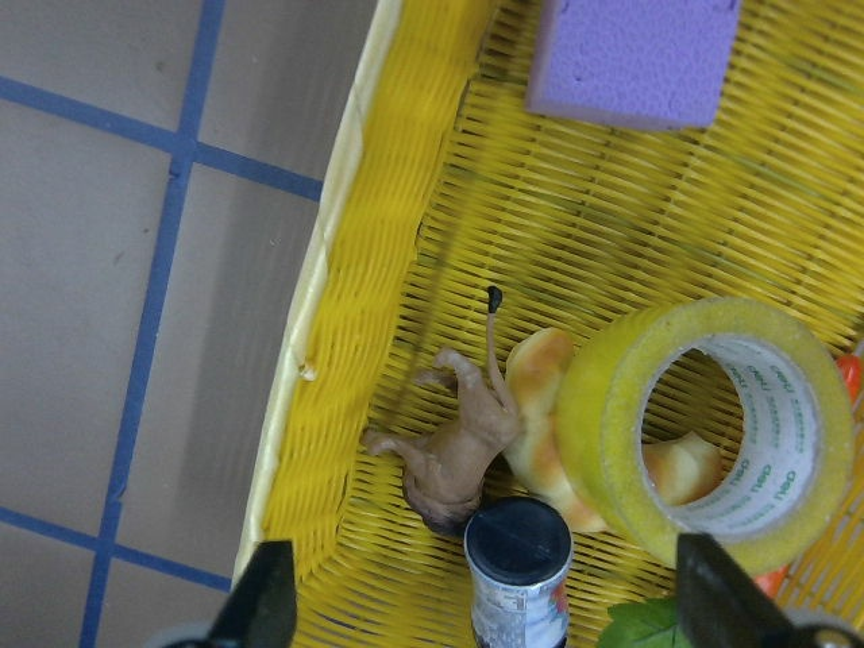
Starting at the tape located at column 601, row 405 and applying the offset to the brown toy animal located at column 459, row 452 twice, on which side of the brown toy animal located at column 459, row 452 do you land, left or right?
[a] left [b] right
a

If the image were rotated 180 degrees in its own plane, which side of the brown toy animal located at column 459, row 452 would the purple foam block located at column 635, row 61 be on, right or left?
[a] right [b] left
b

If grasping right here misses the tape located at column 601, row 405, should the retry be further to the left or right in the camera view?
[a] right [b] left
a

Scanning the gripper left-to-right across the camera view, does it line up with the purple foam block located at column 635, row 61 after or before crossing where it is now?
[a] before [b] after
b

